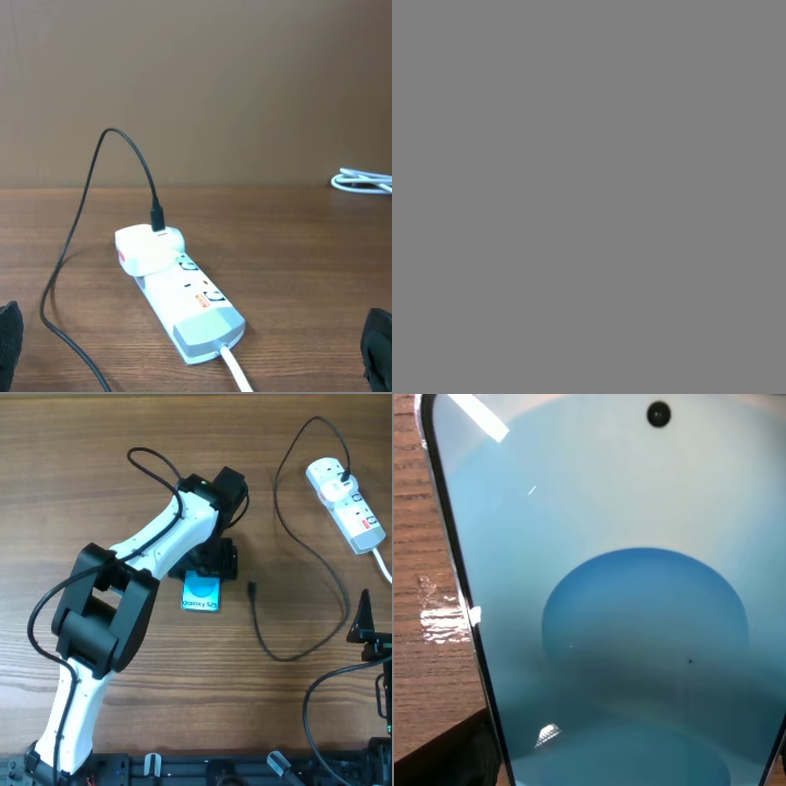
the phone @ [645, 595] left-right offset (cm) = 0.1 to the right
